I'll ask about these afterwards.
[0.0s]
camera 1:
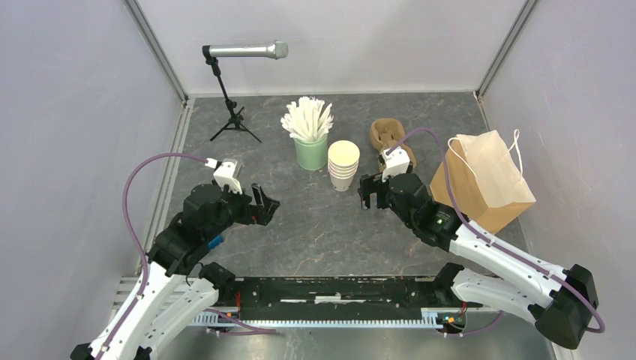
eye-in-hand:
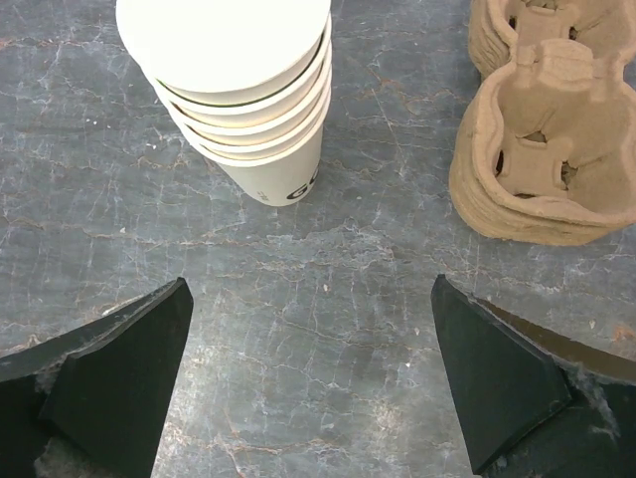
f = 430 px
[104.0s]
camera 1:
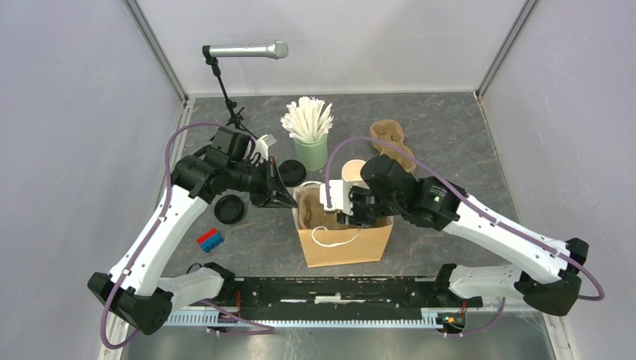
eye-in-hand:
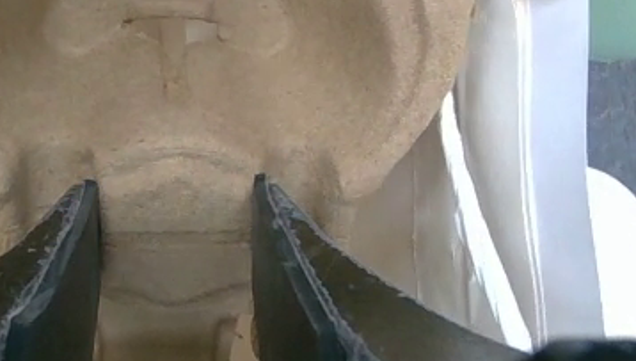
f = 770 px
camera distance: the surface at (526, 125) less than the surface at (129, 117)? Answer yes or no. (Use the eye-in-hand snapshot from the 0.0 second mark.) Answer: yes
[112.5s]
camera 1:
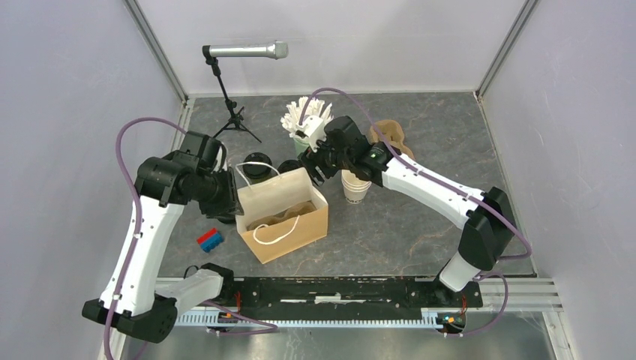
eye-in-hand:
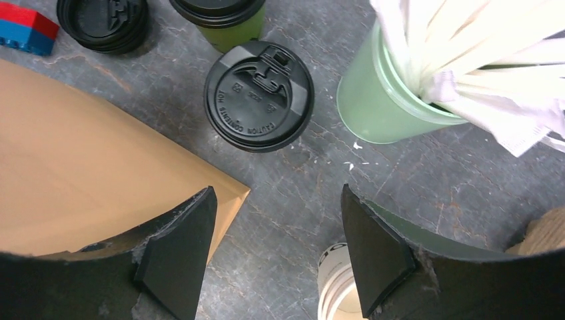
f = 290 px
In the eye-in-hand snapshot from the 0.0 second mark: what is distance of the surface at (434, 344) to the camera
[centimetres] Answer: 31 centimeters from the camera.
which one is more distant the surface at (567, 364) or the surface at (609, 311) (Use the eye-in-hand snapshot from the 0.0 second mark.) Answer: I think the surface at (609, 311).
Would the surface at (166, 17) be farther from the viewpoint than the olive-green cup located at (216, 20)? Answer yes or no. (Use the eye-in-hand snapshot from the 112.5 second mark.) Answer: yes
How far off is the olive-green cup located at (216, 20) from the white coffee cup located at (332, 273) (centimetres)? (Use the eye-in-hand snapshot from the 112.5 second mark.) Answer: It's about 23 centimeters.
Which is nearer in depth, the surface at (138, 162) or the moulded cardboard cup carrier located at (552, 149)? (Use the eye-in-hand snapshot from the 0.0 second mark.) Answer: The moulded cardboard cup carrier located at (552, 149) is the nearer one.
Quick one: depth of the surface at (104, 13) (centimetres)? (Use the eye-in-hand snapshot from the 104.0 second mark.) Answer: Its depth is about 16 centimeters.
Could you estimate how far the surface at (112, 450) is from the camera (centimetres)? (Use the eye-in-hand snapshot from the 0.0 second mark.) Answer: The depth is 9 centimeters.
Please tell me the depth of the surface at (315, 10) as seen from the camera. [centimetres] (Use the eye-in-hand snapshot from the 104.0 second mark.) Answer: It's about 16 centimeters away.
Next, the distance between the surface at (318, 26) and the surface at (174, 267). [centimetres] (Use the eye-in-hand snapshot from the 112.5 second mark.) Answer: Best guess: 33 centimeters.
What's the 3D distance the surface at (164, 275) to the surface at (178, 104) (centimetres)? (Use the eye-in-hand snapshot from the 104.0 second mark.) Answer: Best guess: 3 centimeters.
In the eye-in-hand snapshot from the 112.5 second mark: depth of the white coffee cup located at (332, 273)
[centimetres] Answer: Around 24 centimeters.
